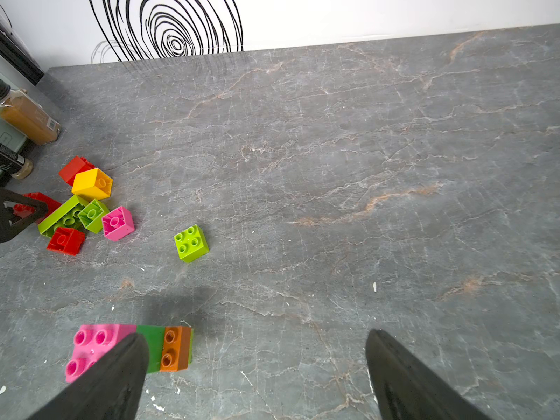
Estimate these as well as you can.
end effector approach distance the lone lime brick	170 millimeters
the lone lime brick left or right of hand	left
